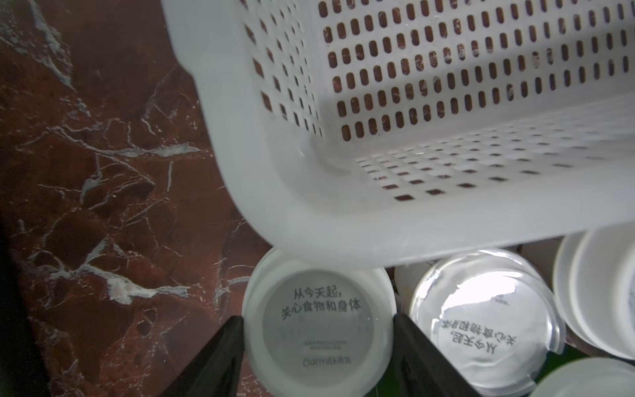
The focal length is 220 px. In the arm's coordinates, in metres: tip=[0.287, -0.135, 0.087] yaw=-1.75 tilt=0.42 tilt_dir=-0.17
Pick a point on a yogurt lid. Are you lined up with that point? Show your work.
Yogurt lid: pixel (318, 316)
Where the gripper would land: (317, 323)
Offset right in the picture ~ 0.001 m
Offset up in the picture ~ 0.004 m
Picture right, in the arm's axes = (cos(yaw), sin(yaw)) = (cos(-1.75), sin(-1.75)) = (-0.178, -0.984)
Picture up, in the arm's axes = (-sin(yaw), cos(yaw)) = (0.984, -0.178)
Move = offset right * picture right + offset up * picture up = 0.001 * (-0.178, -0.984) + 0.004 * (0.984, -0.178) = (0.004, -0.002) m
New position = tip + move = (0.287, -0.135) + (0.004, -0.002) = (0.291, -0.137) m
Length of the move = sqrt(0.004**2 + (-0.002)**2) = 0.004 m
Lined up (within 0.02 m)? 0.004 < 0.02, so yes
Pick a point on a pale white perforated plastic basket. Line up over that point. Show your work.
Pale white perforated plastic basket: pixel (415, 130)
Where the gripper would land: (317, 323)
Offset right in the picture ~ 0.070 m
Offset up in the picture ~ 0.092 m
Picture right, in the arm's axes = (cos(yaw), sin(yaw)) = (cos(-1.75), sin(-1.75)) = (-0.178, -0.984)
Picture up, in the arm's axes = (-sin(yaw), cos(yaw)) = (0.984, -0.178)
Move = offset right * picture right + offset up * picture up = 0.070 * (-0.178, -0.984) + 0.092 * (0.984, -0.178) = (0.078, -0.085) m
New position = tip + move = (0.287, -0.135) + (0.078, -0.085) = (0.365, -0.220) m
Length of the move = sqrt(0.078**2 + (-0.085)**2) = 0.115 m
Already lined up (within 0.02 m)? 0.115 >= 0.02, so no
